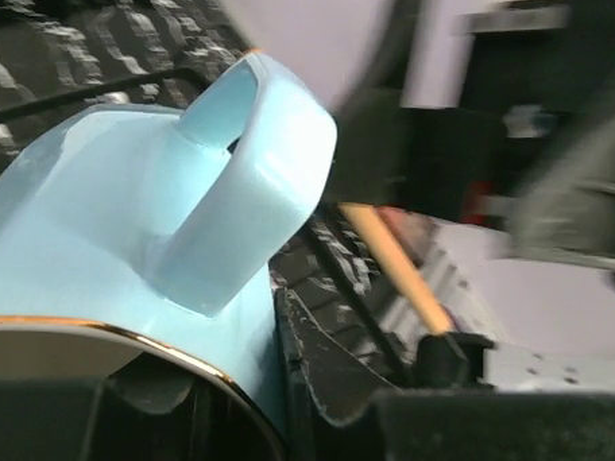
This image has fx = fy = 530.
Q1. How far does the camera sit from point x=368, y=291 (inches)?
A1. 26.2 inches

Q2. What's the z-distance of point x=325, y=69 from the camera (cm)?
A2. 78.9 centimeters

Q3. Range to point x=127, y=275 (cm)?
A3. 8.2 centimeters

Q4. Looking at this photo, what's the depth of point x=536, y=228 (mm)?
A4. 140 millimeters

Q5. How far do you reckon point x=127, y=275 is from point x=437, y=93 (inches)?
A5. 27.8 inches

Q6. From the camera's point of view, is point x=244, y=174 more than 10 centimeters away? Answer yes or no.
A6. no

